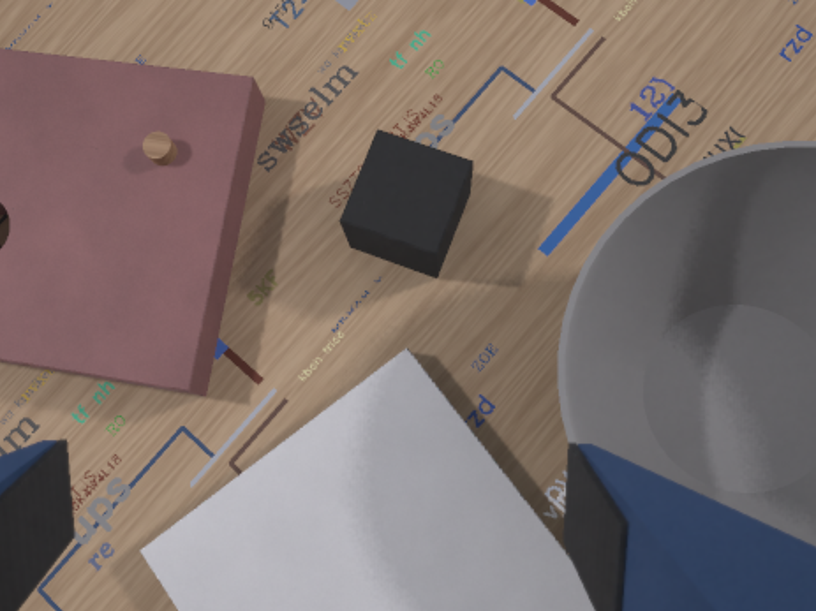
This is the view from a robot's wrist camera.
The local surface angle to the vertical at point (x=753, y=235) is 37 degrees.
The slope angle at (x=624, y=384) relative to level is 47 degrees.
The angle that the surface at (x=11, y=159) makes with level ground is 0 degrees.
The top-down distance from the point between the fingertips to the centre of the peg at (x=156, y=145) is 14.6cm.
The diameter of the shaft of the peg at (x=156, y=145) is 1.1cm.
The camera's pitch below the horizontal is 78 degrees.
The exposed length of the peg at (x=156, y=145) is 0.7cm.
